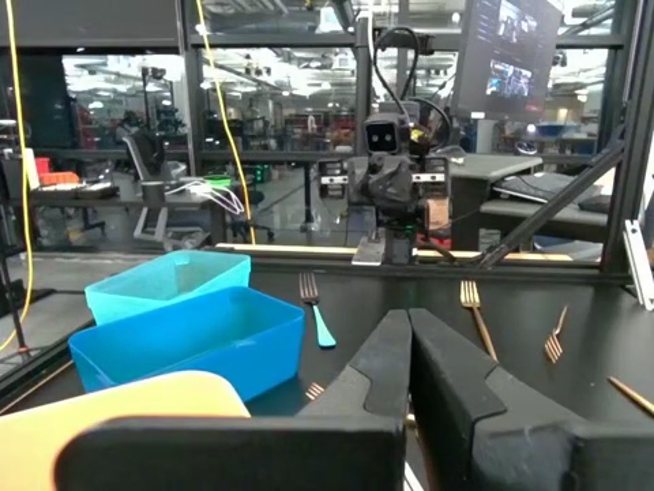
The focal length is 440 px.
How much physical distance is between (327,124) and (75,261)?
2.260 meters

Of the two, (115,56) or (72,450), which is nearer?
(72,450)

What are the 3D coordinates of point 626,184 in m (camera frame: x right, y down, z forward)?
(0.458, -0.093, 0.637)

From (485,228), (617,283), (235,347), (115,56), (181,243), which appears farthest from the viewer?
(115,56)

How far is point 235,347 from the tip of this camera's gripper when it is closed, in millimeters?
301

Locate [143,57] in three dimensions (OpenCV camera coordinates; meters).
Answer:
(-1.421, -1.461, 3.563)

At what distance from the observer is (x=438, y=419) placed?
7.4 cm

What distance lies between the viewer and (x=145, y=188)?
217.3 centimetres

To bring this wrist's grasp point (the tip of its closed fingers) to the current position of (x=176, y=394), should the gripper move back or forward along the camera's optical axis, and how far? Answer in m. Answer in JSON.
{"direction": "forward", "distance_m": 0.196}

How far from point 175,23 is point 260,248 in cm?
331.0

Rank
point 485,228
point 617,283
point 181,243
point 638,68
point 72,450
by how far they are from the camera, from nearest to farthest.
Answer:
point 72,450 < point 638,68 < point 617,283 < point 485,228 < point 181,243

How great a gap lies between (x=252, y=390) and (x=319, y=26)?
352.1 centimetres

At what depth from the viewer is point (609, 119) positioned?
320.6 cm

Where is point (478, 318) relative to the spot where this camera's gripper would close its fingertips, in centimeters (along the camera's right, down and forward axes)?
(18.0, 7.5, 45.5)

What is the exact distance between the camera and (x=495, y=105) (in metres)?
1.083

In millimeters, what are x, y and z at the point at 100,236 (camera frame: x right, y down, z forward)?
(-1784, -69, 3632)

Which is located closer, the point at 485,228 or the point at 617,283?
the point at 617,283

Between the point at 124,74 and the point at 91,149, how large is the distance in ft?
2.146

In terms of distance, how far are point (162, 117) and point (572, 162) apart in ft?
10.591

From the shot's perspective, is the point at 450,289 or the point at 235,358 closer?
the point at 235,358

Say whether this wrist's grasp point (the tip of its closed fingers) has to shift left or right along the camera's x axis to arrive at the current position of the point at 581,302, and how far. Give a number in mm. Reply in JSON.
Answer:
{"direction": "right", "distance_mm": 353}

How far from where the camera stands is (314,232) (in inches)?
135.36

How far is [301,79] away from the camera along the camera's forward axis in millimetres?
3465

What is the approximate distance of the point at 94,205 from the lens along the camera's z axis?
2.145m

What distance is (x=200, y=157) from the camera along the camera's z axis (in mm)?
3597

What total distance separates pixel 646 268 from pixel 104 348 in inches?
28.28

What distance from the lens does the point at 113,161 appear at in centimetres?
359.5
